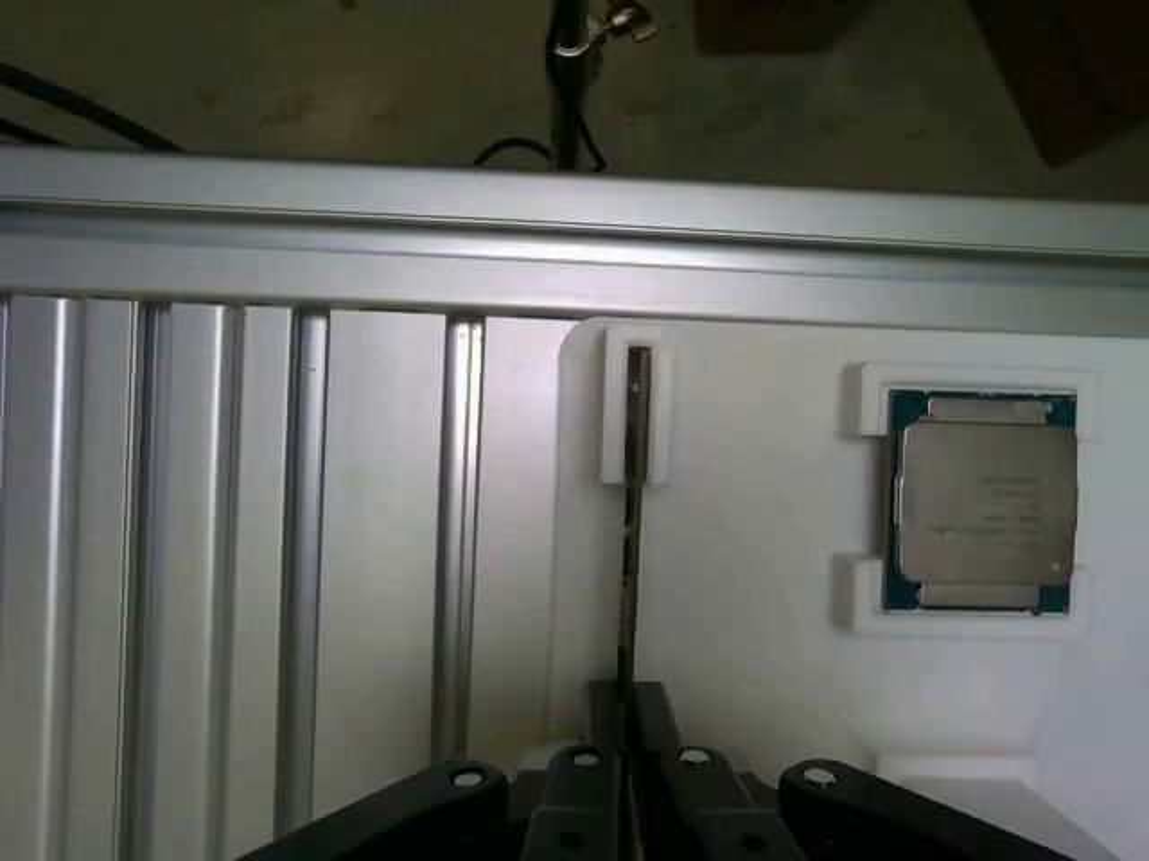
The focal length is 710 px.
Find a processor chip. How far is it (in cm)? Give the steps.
Pixel: (982, 476)
Endpoints: (978, 608), (985, 393)
Apparent size = √((985 - 978)² + (608 - 393)²) = 215 px
True size ≈ 5.1 cm
Distance = focal length × true size / apparent size = 710 × 5.1 / 215 = 16.8 cm
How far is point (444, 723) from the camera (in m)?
0.184
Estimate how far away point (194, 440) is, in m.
0.180
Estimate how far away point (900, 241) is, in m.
0.184
